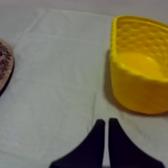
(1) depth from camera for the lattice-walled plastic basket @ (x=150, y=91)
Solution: The distance between the lens and the lattice-walled plastic basket @ (x=150, y=91) is 25.4 centimetres.
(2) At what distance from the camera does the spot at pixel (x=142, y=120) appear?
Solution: The estimated depth of the spot at pixel (x=142, y=120) from the camera is 30.4 centimetres.
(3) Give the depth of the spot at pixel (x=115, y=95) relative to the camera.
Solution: The distance between the lens and the spot at pixel (x=115, y=95) is 31.4 centimetres.
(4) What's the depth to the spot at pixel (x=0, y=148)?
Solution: The spot at pixel (x=0, y=148) appears at a camera distance of 24.8 centimetres.
